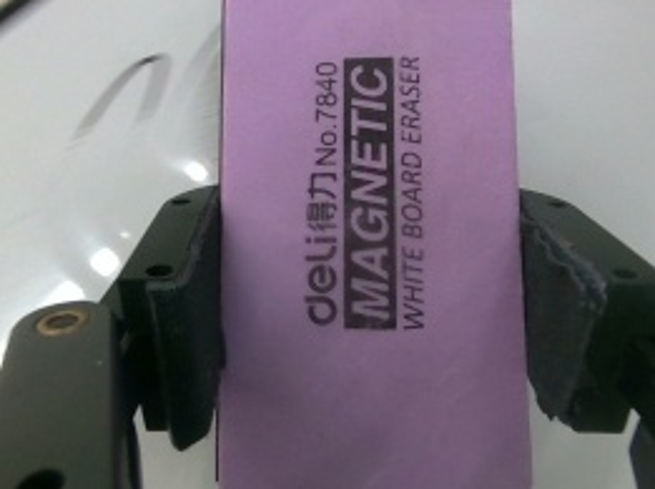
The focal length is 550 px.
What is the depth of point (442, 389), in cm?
10.2
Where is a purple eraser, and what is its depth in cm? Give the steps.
Position in the image: (375, 410)
Edges: (224, 257), (518, 257)
Size in the image = 518 − 224 = 294 px
Actual size ≈ 5.7 cm
Depth = focal length × actual size / size in the image = 550 × 5.7 / 294 = 10.7 cm
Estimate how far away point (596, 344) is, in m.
0.08
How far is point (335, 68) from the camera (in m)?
0.11
